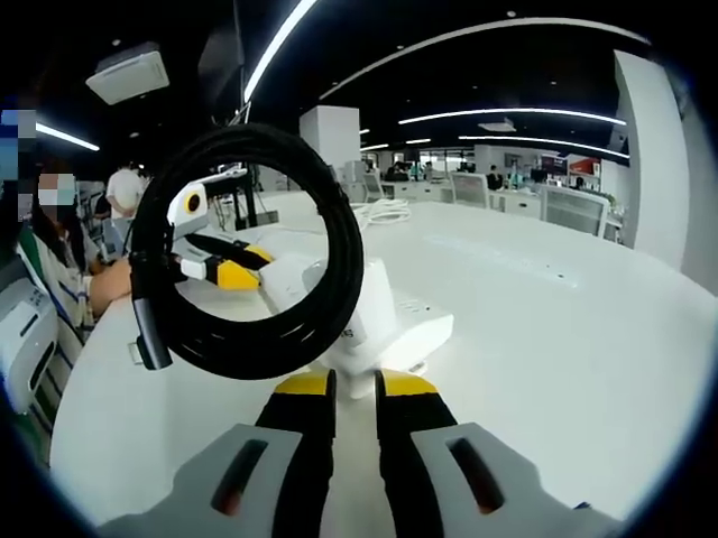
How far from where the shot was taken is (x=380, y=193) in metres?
3.421

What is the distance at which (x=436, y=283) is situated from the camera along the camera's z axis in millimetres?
269

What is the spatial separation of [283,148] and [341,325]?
3.07 inches

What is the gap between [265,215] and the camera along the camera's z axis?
2014 millimetres

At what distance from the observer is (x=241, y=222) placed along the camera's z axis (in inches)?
69.32

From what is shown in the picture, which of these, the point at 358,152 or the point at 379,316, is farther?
the point at 358,152

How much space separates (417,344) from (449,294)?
11.9cm

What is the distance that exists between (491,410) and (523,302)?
153 millimetres

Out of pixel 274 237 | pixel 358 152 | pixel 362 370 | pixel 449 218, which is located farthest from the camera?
pixel 358 152

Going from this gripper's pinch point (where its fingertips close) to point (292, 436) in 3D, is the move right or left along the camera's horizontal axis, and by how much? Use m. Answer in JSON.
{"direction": "left", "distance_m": 0.032}

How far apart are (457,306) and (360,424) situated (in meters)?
0.152

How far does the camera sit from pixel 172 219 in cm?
20.9

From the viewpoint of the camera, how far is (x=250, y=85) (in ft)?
8.726

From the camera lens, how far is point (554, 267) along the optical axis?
0.941 ft

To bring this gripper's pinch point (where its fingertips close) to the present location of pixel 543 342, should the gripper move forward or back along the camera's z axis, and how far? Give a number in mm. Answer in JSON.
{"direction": "forward", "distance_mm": 22}

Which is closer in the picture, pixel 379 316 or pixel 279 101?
pixel 379 316

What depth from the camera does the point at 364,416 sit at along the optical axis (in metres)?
0.117

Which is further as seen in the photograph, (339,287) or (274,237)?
(274,237)

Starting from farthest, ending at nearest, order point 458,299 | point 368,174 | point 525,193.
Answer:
point 368,174 > point 525,193 > point 458,299

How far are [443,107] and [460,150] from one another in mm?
1163

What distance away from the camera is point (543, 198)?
101.8 centimetres

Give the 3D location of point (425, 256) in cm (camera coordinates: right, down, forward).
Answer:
(10.5, -1.8, 35.7)

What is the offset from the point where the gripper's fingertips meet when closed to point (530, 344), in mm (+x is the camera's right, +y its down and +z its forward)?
(132, 8, 24)

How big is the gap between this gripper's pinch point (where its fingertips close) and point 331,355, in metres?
0.028

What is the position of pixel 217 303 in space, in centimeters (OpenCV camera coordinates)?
(-16.5, 4.1, 24.1)

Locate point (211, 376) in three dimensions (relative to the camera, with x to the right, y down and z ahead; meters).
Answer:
(-0.109, 0.081, 0.139)

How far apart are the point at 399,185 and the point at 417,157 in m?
2.571
